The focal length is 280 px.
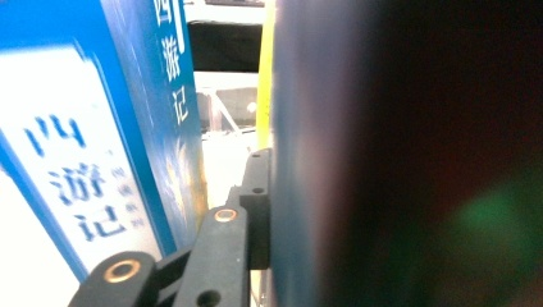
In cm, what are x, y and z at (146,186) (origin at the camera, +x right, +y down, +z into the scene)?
(-3.5, 0.9, 7.8)

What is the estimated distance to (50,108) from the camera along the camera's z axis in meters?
0.057

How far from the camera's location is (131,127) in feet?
0.224

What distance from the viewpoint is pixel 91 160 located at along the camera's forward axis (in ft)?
0.217

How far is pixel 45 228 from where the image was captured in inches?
2.72

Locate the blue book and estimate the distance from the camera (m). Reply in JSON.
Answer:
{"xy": [83, 127], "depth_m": 0.062}

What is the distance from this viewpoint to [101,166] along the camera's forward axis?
68mm

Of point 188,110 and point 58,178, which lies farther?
point 188,110

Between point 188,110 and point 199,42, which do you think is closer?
point 188,110

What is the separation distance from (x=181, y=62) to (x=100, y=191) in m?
0.144

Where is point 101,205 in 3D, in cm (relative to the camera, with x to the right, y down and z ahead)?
(-4.5, 1.4, 7.3)

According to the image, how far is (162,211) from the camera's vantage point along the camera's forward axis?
0.261 ft

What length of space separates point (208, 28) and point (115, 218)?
890 mm

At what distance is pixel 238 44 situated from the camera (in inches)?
35.86

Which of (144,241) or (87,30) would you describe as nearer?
(87,30)

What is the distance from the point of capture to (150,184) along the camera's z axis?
0.255 ft
